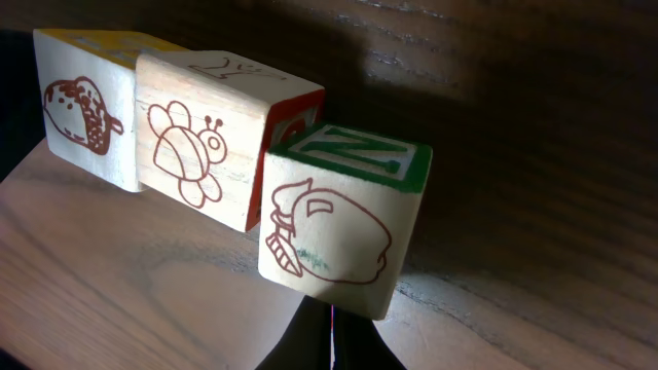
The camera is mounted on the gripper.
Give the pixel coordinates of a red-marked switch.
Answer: not in frame
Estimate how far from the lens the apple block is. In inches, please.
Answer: 2.3in
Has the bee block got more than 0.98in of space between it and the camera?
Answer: yep
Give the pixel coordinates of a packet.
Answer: not found
